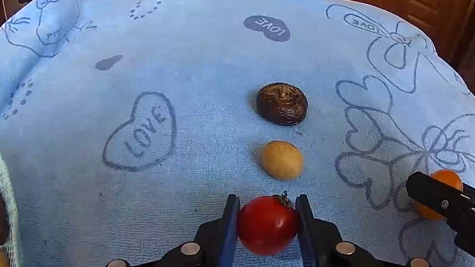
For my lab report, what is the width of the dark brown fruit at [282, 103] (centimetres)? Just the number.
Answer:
4.2
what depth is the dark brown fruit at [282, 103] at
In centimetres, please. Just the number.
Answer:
19.0
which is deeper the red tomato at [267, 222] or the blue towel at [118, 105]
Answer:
blue towel
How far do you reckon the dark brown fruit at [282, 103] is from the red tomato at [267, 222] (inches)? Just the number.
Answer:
4.3
